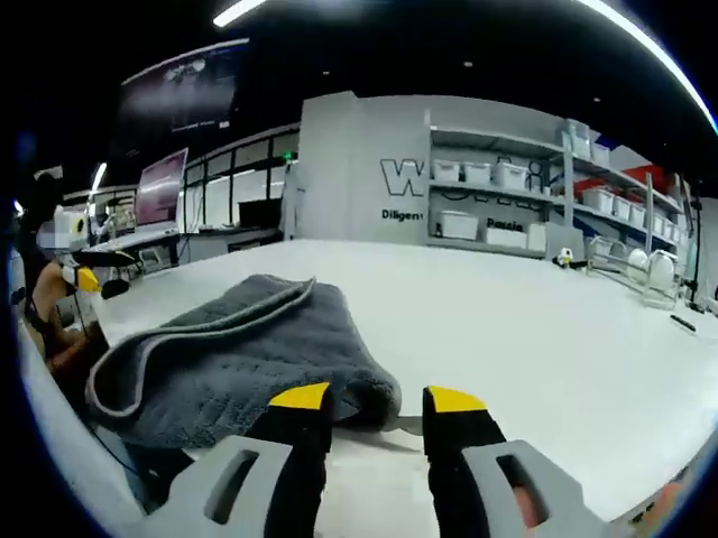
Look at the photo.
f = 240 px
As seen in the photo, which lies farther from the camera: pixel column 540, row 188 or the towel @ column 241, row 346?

pixel column 540, row 188

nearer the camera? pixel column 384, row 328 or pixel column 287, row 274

pixel column 384, row 328

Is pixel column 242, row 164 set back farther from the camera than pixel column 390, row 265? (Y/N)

Y

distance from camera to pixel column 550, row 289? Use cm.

roughly 48.9 centimeters

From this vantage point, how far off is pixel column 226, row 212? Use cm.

roughly 425.5 centimeters

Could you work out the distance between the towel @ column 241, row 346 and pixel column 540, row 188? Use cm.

roughly 327.0 centimeters

